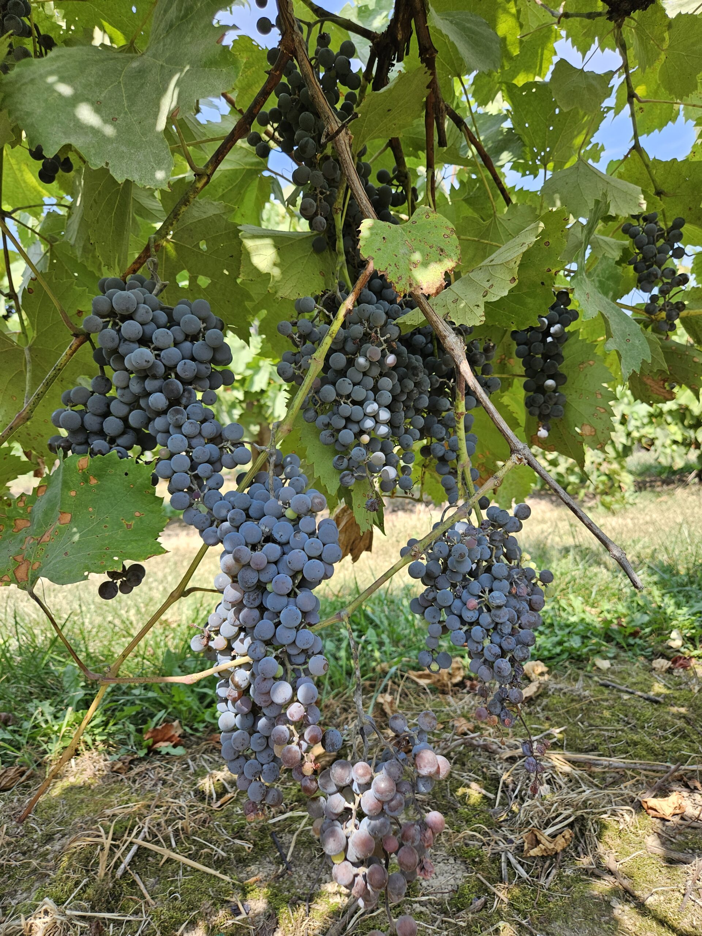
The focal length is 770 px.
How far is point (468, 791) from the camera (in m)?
0.73
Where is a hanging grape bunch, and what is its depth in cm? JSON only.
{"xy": [272, 630], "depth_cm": 36.7}
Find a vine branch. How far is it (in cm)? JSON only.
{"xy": [420, 545], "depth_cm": 40.2}
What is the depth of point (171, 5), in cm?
43.3
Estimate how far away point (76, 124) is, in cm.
40.7
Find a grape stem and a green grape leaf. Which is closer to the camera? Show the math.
Grape stem: at (310, 376), depth ≈ 41.8 cm
Green grape leaf: at (608, 309), depth ≈ 58.5 cm
Compare the depths: 41.8 < 58.5
Answer: grape stem
